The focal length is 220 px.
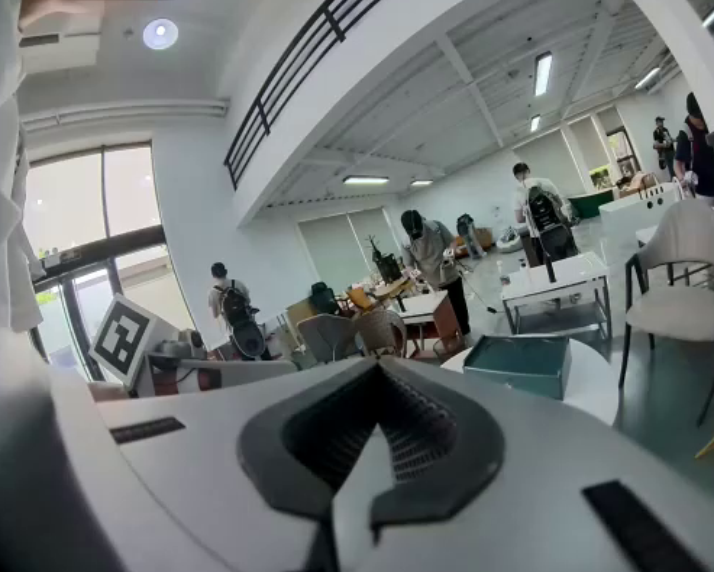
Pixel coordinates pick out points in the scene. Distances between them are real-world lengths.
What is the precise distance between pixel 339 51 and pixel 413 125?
5.975 ft

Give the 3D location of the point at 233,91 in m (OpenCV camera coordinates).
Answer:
(-2.354, -3.346, 2.768)

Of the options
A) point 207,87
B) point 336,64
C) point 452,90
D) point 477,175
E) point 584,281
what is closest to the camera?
point 584,281

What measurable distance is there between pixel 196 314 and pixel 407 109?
13.890 ft

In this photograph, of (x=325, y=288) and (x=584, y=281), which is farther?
(x=325, y=288)

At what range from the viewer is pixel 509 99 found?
2298 millimetres

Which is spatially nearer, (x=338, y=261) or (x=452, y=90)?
(x=452, y=90)

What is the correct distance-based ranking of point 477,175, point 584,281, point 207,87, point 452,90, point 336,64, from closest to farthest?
point 584,281
point 336,64
point 452,90
point 207,87
point 477,175

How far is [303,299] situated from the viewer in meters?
4.301

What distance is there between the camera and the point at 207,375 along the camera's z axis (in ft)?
0.520

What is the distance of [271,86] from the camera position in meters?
2.078

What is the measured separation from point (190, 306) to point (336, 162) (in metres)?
3.096

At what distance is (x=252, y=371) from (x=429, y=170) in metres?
5.825

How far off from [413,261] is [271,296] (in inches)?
110.74

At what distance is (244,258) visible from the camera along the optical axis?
3.617 metres

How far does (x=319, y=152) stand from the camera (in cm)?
256.2

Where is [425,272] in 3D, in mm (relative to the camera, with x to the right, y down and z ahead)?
(645, -115, 2007)

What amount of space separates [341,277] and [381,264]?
1.124 meters

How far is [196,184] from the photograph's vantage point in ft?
10.125

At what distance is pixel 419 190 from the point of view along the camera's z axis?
19.515ft

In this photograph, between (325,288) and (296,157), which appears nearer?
(296,157)

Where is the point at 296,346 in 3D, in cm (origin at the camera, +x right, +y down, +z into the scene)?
(-105.1, 106.0, 377.1)

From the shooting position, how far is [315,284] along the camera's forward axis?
439.3 cm
